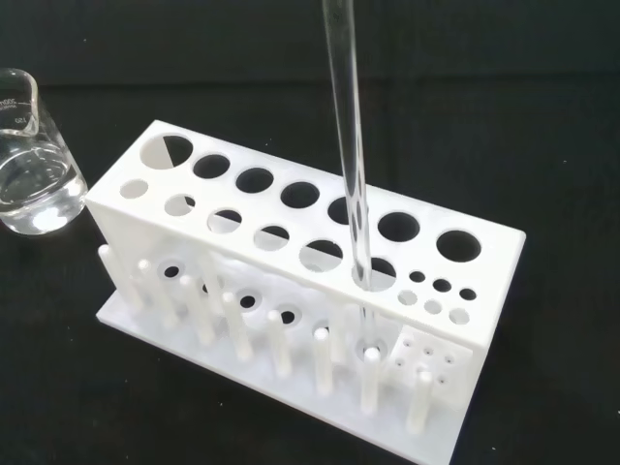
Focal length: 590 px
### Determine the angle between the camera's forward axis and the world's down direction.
38 deg.

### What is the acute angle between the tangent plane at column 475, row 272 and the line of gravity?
88 deg.

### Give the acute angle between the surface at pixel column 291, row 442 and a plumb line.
90 deg.

